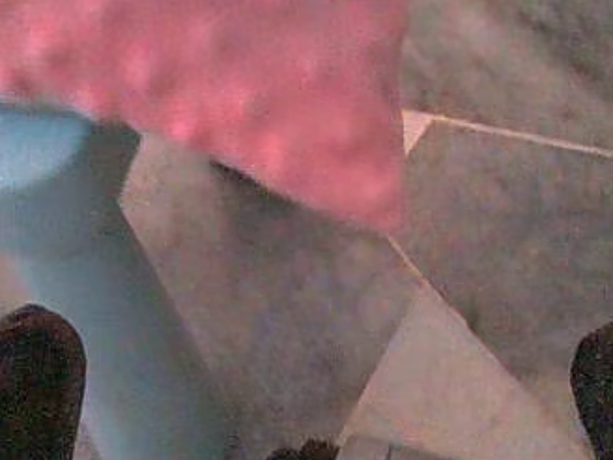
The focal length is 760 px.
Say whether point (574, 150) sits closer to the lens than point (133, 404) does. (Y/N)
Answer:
N
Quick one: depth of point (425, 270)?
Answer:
approx. 0.587m
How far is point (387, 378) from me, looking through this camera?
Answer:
approx. 0.534m
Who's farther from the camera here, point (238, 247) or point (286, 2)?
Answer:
point (238, 247)
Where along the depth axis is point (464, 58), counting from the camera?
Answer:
approx. 0.710m
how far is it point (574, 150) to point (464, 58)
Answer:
approx. 0.132m
